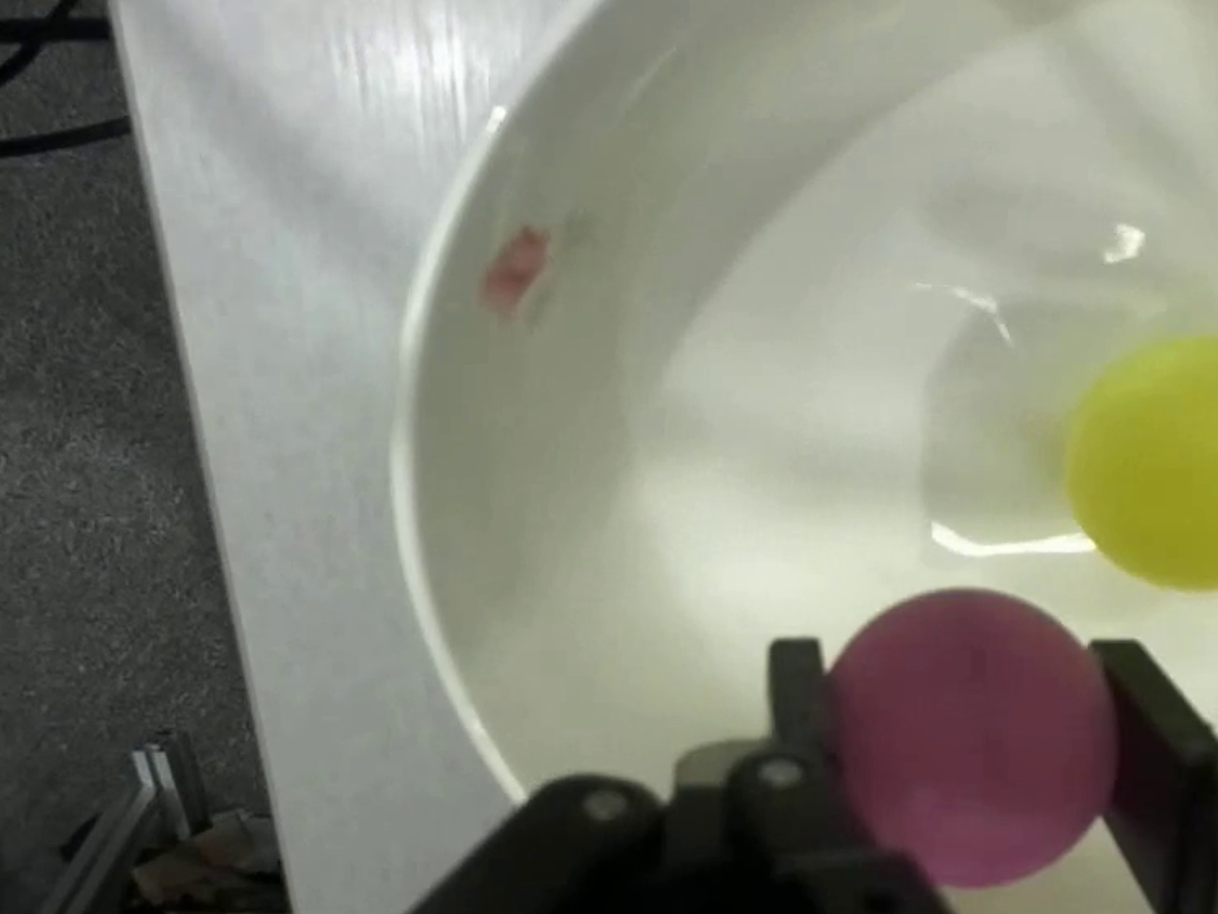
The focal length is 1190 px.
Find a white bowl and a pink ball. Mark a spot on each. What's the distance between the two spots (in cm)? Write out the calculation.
White bowl: pixel (560, 509), depth ~ 17.9 cm
Pink ball: pixel (972, 733), depth ~ 14.8 cm
Difference in the image plane ~ 6.3 cm
Depth difference = 17.9 - 14.8 = 3.1 cm
Distance = sqrt(difference in the image plane**2 + depth difference**2) = sqrt(6.3**2 + 3.1**2) = 7.0 cm
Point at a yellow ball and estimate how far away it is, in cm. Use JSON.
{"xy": [1204, 460], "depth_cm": 17.6}
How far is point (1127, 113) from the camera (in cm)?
17.2
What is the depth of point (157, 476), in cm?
116.6
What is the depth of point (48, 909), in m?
1.133
